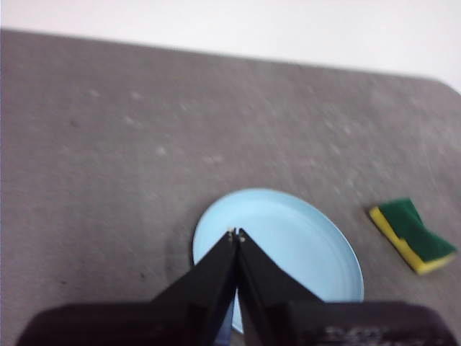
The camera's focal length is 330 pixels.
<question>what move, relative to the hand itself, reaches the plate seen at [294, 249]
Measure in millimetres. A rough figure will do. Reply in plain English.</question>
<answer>75 millimetres to the right, 164 millimetres down and 240 millimetres forward from the fingertips.</answer>
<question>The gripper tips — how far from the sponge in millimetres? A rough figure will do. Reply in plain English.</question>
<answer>The gap is 396 millimetres.</answer>
